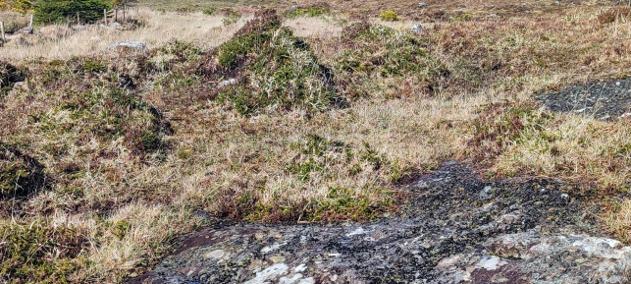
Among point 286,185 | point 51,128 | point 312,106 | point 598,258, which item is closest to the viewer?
point 598,258

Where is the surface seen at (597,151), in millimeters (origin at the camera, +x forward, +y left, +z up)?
(6519, -4093, -133)

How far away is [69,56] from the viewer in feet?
56.1

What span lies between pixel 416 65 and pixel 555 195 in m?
9.01

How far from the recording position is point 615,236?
4670mm

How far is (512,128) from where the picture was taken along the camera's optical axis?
8.17 m

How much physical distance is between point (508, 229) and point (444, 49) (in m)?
11.6

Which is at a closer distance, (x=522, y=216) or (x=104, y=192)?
(x=522, y=216)

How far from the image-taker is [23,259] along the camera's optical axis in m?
6.10

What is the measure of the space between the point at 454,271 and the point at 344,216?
2249mm

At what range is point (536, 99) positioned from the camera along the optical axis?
10442mm

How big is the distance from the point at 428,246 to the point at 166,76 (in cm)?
1138

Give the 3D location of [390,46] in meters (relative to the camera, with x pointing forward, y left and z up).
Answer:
(15.40, -2.44, 3.01)

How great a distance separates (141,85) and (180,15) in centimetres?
2349

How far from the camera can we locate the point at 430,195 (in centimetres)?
702

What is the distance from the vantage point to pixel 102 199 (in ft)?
26.0

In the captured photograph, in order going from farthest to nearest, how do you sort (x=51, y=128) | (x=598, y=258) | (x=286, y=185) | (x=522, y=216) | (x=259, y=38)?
(x=259, y=38), (x=51, y=128), (x=286, y=185), (x=522, y=216), (x=598, y=258)

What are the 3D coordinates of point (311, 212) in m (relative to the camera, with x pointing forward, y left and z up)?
(6.92, 0.00, -0.98)

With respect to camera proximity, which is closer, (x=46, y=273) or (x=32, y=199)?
(x=46, y=273)

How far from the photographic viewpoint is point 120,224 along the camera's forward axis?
6720 mm

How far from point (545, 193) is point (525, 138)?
1835 millimetres

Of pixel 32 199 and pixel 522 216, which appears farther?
pixel 32 199

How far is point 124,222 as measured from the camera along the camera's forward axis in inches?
266
